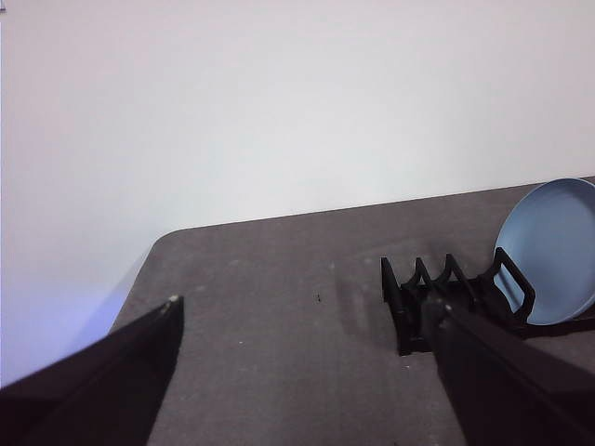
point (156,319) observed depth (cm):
11.2
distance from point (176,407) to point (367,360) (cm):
25.7
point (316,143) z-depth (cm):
84.2
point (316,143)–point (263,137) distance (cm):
10.6
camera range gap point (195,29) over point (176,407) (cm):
18.3
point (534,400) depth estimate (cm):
8.1
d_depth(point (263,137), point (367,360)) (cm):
26.3
